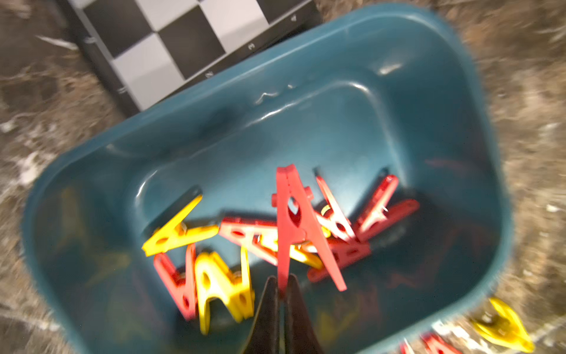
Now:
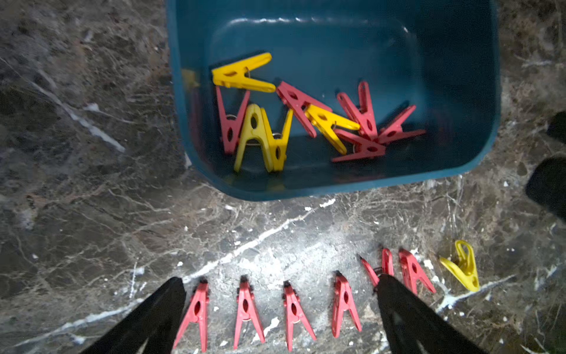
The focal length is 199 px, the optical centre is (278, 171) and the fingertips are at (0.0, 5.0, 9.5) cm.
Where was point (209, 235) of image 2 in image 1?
out of view
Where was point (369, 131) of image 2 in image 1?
[343, 234]
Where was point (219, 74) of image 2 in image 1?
[150, 247]
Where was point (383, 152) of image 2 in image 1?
[367, 251]
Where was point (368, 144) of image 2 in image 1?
[345, 248]
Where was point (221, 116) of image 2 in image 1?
[170, 287]
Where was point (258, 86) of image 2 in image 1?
[198, 236]
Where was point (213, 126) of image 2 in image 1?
[167, 295]
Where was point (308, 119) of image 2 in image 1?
[264, 249]
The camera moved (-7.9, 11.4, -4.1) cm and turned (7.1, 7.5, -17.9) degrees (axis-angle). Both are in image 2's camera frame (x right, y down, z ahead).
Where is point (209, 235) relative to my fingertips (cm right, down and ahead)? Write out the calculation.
In image 1: out of view, so can't triangulate
Estimated depth: about 18.9 cm
Right of the camera: about -6.5 cm
Down from the camera: about 5.7 cm
From the fingertips = (right, down, depth) - fingertips = (-6.5, 5.7, 18.9) - (0.0, 5.0, 9.5) = (-6.5, 0.7, 9.4) cm
Would closing now pinch that exact spot? no
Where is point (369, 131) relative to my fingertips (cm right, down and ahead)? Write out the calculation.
In image 1: (343, 234)
Lens distortion: small
With the camera's turn undone = (343, 234) rotated by (-7.1, -7.5, 17.9) degrees = (292, 274)
Parallax in y = 274 - 131 = 143 px
Pixels from centre = 274 - 171 = 103 px
Depth = (focal length * move down - pixels from centre * move ahead) / parallax = (199 * 11.4 - 103 * (-4.1)) / 143 = (2268.6 - (-422.3)) / 143 = 2690.9 / 143 = 18.8 cm
Right of the camera: about 8.7 cm
Down from the camera: about -3.6 cm
From the fingertips = (right, down, depth) - fingertips = (8.7, -3.6, 18.8) - (0.0, 5.0, 9.5) = (8.7, -8.6, 9.3) cm
Would closing now pinch that exact spot? no
